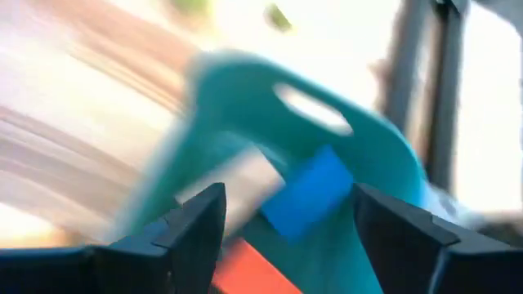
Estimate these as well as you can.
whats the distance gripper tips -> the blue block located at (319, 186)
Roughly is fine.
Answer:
The fingertips are 8 cm from the blue block located at (319, 186).
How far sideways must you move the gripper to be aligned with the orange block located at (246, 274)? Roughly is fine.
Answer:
Estimate: 2 cm left.
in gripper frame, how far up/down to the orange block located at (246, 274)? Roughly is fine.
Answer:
In gripper coordinates, the vertical correction needed to align with the orange block located at (246, 274) is 7 cm down.
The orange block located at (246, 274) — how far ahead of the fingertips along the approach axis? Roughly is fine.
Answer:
Still 3 cm.
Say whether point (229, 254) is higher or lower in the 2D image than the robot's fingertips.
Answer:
In the 2D image, point (229, 254) appears lower than the robot's fingertips.
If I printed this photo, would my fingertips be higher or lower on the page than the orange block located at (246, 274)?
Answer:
The fingertips are higher in the photo.
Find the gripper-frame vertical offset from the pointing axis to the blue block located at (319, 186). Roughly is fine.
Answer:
For the arm to point straight at the blue block located at (319, 186), its up/down shift in the gripper's frame is 4 cm down.
